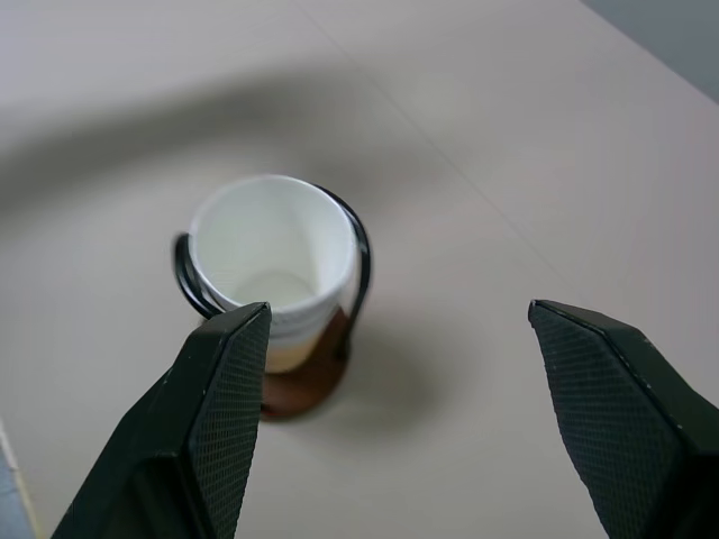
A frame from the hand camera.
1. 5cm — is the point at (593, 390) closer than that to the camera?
no
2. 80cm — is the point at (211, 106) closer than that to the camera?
yes
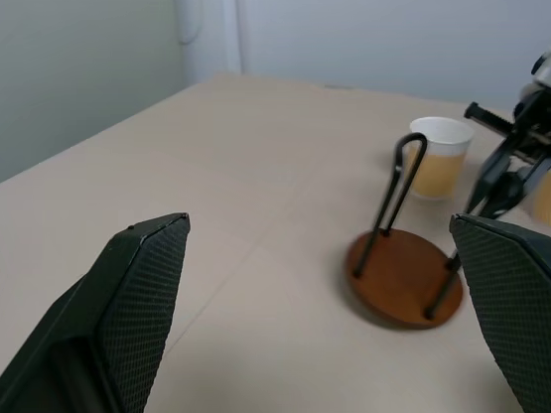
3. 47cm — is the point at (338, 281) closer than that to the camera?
yes
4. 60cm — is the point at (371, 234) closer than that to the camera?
yes
